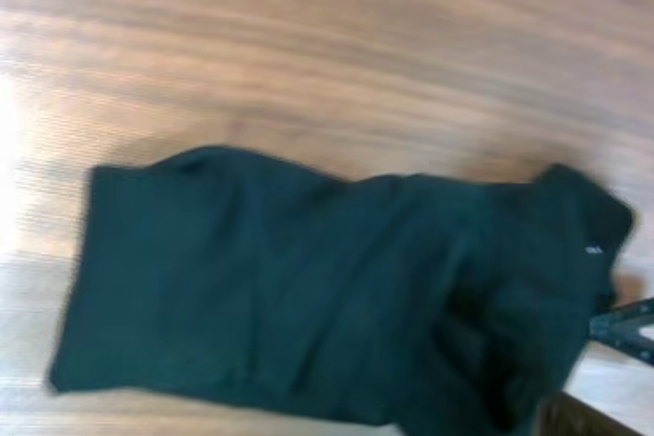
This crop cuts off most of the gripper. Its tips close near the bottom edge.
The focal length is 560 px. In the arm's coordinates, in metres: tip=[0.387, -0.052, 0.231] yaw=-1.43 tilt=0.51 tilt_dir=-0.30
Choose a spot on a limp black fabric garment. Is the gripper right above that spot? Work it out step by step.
Limp black fabric garment: at (379, 301)
Spot straight below the gripper: (167, 280)
Offset right in the image ≈ 0.130 m
Offset up in the image ≈ -0.015 m
Image right, in the arm's axes = (cos(yaw), sin(yaw)) = (cos(-1.43), sin(-1.43)) = (0.140, -0.990)
Image up, in the arm's axes = (-sin(yaw), cos(yaw)) = (0.990, 0.140)
Move = offset right × image right + offset up × image up = 0.130 × (0.140, -0.990) + (-0.015) × (0.990, 0.140) = (0.003, -0.131) m
New position = tip + move = (0.387, -0.052) + (0.003, -0.131) = (0.390, -0.183) m
Distance to move = √(0.003² + (-0.131)²) = 0.131 m
Lined up (within 0.02 m)? 0.131 ≥ 0.02, so no
